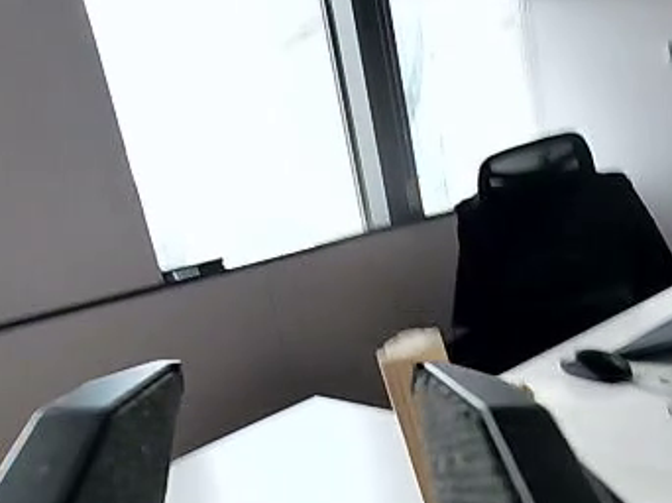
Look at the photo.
Operator: please estimate depth for the point at x=40, y=427
[a] 21 mm
[b] 38 mm
[c] 12 mm
[d] 68 mm
Robot: [d] 68 mm
Operator: Could you check which is nearer to the camera, the point at x=50, y=480 or the point at x=160, y=386?
[a] the point at x=160, y=386
[b] the point at x=50, y=480
Robot: [b] the point at x=50, y=480
Operator: Quick one: depth of the point at x=509, y=478?
[a] 31 mm
[b] 62 mm
Robot: [b] 62 mm
